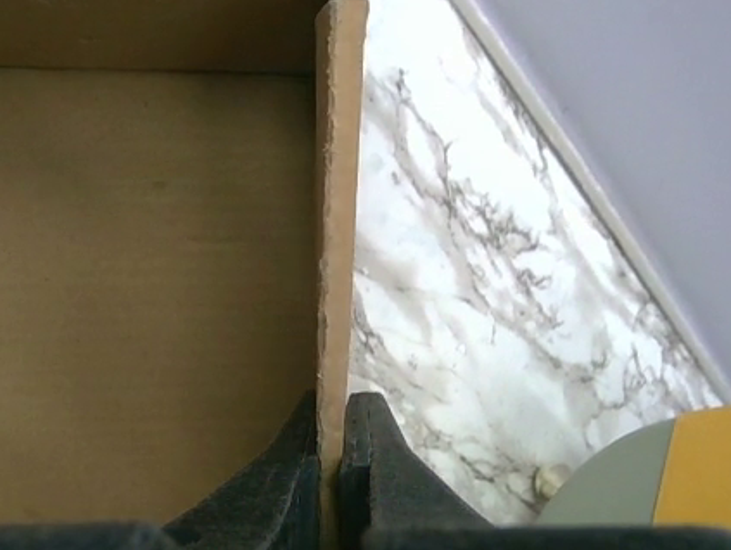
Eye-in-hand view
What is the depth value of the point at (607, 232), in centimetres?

52.6 cm, roughly.

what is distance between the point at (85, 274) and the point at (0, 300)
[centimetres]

Roughly 2.0 cm in a straight line.

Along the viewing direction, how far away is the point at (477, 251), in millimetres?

It's about 427 mm away.

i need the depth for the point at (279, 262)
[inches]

Approximately 6.5 in.

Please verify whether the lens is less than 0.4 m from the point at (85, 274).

yes

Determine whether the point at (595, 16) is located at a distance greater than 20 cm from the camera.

yes

